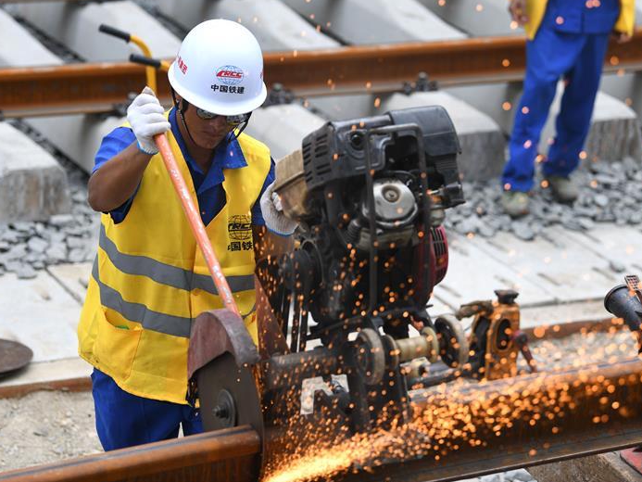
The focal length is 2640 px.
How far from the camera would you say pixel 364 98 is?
1707 cm

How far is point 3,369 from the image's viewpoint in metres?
11.2

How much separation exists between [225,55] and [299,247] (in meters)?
0.75

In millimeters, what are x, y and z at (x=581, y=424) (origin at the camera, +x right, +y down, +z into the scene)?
(756, 534, 7662)

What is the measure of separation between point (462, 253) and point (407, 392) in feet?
25.0

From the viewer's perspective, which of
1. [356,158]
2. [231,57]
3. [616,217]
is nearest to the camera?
[356,158]

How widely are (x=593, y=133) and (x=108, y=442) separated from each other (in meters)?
9.34

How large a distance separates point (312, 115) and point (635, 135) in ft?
8.50

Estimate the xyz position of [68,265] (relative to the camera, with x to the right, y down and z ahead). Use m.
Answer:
(-1.29, 0.13, 13.47)

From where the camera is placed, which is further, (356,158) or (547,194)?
(547,194)

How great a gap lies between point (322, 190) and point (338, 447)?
0.72 meters

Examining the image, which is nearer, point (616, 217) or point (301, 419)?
point (301, 419)

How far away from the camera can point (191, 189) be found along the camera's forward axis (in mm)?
7739

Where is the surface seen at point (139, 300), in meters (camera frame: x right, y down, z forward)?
(-0.54, 0.18, 7.92)

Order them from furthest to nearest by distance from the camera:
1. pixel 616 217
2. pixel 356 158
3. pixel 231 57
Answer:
pixel 616 217 > pixel 231 57 > pixel 356 158

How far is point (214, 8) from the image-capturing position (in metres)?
18.5

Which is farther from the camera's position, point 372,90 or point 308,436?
point 372,90

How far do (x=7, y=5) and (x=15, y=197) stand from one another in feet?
15.8

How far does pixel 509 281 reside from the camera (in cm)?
1379

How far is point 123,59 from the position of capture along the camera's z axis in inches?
655

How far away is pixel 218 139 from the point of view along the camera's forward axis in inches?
303

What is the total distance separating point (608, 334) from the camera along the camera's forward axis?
1312cm

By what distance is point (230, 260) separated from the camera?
25.9ft
